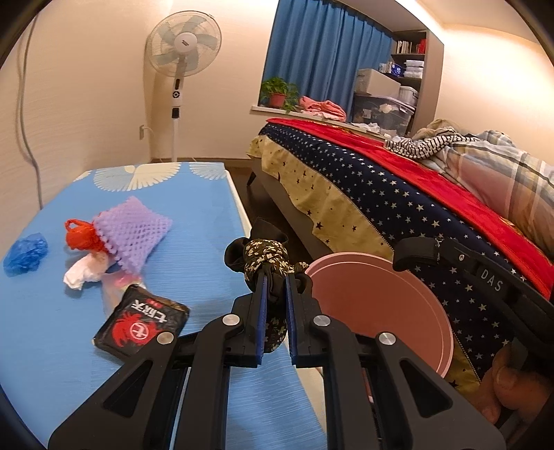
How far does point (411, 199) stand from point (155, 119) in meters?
1.552

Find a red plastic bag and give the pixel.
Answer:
[80, 235]

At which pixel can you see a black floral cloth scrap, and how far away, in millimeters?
(265, 254), 136 millimeters

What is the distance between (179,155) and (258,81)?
79.8 cm

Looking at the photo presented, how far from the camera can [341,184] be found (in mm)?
477

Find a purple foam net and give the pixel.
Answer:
(133,234)

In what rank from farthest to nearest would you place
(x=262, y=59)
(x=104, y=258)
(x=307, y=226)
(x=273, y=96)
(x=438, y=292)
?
1. (x=273, y=96)
2. (x=262, y=59)
3. (x=307, y=226)
4. (x=438, y=292)
5. (x=104, y=258)

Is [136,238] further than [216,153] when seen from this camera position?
No

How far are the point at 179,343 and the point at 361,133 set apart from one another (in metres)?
2.128

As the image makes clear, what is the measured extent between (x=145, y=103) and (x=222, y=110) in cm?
55.4

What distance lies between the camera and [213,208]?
0.364 metres

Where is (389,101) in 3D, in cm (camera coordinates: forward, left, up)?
(173.0, -117.5, 131.0)

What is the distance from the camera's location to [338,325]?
0.243ft

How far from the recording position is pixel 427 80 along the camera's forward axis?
5.256 ft

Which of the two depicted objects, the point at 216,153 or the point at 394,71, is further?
the point at 394,71

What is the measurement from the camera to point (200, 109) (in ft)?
4.150

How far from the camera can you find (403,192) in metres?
0.331

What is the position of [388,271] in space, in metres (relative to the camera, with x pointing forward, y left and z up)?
(0.328, -0.192, -0.078)

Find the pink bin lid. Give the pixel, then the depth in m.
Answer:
[377,305], 0.340 m

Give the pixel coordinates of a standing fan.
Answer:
(180, 69)

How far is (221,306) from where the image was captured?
0.206 m

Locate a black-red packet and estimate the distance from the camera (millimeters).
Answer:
(139, 324), 147 millimeters

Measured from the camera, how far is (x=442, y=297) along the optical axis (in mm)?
250
